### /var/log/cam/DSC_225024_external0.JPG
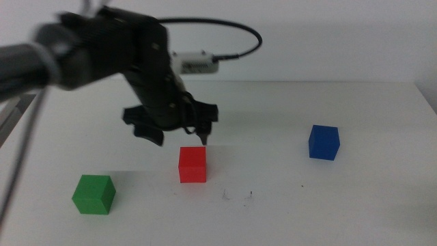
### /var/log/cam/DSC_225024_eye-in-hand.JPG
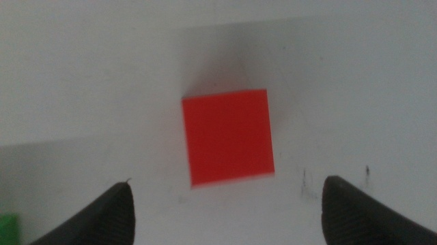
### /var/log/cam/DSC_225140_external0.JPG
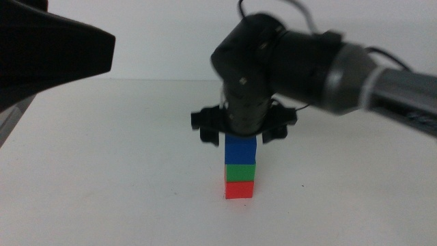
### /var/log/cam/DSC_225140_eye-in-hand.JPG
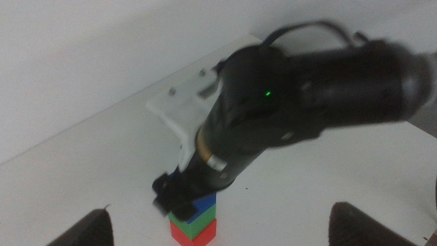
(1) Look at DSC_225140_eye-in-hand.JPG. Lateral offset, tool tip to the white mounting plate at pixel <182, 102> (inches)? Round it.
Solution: I'd say 1 inch left.
